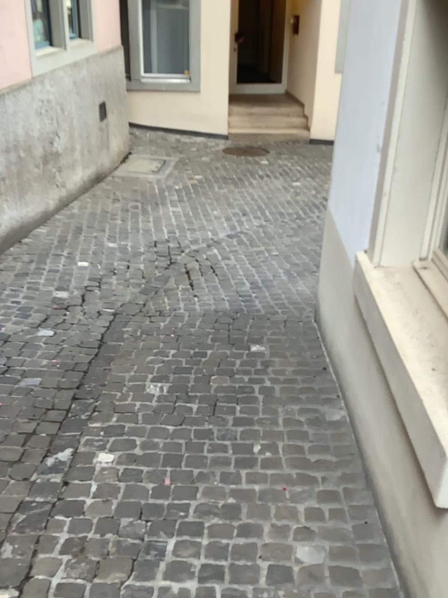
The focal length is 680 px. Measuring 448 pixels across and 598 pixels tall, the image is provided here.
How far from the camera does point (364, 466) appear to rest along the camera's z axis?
2.64m

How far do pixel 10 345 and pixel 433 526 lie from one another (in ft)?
8.71

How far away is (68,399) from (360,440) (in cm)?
140

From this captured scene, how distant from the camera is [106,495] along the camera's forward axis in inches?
99.1

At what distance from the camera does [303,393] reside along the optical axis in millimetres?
3262

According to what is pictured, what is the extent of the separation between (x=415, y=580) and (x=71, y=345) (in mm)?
2426

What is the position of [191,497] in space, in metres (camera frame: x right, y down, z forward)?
(-0.12, 0.74, 2.50)

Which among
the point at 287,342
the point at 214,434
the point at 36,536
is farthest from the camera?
the point at 287,342

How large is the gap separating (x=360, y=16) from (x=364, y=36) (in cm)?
8

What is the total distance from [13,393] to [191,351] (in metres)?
0.98

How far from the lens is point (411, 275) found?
2.50m

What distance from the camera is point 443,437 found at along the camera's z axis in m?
1.65

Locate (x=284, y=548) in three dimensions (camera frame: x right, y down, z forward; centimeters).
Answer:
(20, 83, 223)

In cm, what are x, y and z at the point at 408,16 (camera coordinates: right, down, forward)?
(62, -95, 231)

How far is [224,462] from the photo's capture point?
8.93ft

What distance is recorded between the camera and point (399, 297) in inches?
93.2

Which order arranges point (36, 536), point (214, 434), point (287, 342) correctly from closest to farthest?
point (36, 536), point (214, 434), point (287, 342)

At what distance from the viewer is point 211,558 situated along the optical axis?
2.18m

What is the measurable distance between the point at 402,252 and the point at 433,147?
0.41 meters

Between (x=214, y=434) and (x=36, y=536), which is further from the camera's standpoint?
(x=214, y=434)

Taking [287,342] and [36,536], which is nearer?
[36,536]

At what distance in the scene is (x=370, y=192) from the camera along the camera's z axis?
274cm
